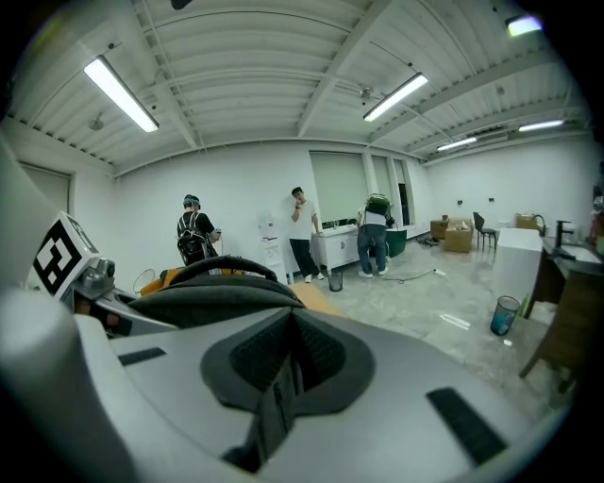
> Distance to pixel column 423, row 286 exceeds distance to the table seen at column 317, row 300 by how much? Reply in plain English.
Just about 0.39 metres.
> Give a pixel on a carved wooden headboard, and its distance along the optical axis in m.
I don't see the carved wooden headboard anywhere in the frame.
